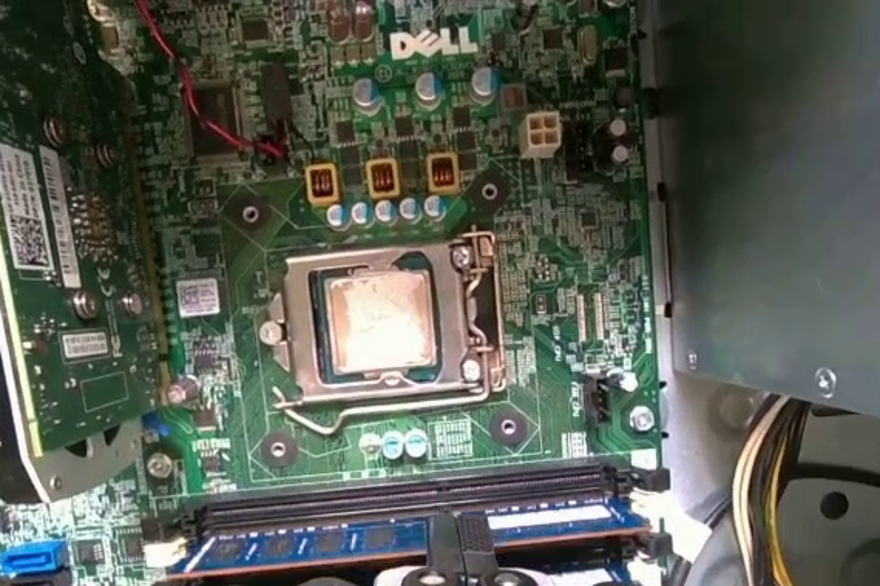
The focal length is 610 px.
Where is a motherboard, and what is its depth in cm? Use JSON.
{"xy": [326, 236], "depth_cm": 19.1}
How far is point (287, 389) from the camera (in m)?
0.197
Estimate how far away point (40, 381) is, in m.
0.128
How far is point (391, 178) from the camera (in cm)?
18.6
